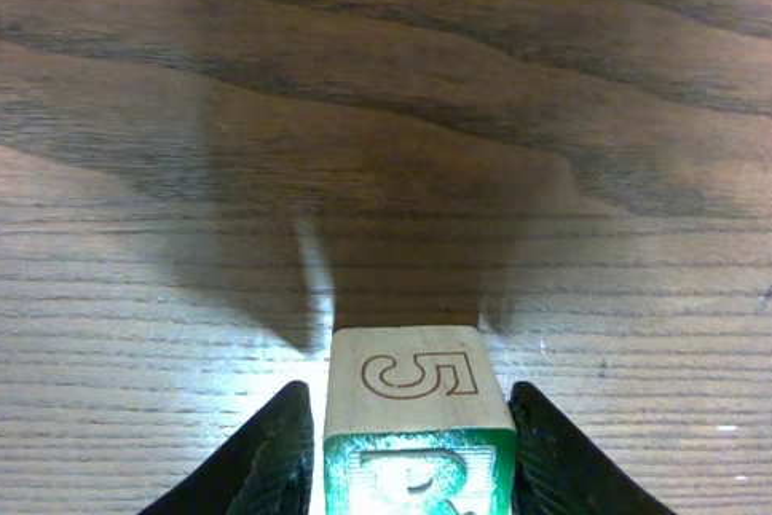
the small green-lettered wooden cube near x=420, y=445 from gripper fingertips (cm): 2
